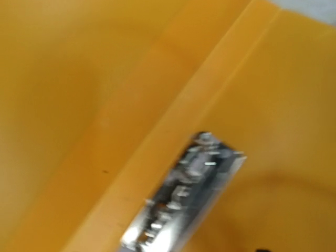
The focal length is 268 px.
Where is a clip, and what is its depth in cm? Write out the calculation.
Position in the image: (183, 199)
Opposite edges: (159, 187), (202, 218)
Size in pixels = sqrt((202 - 159)^2 + (218 - 187)^2) = 53 px
Real size: about 3.1 cm
Distance from the camera = focal length * real size / size in pixels = 268 * 3.1 / 53 = 15.7 cm
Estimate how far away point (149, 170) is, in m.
0.16
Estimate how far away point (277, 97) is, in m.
0.16
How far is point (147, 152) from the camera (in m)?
0.17
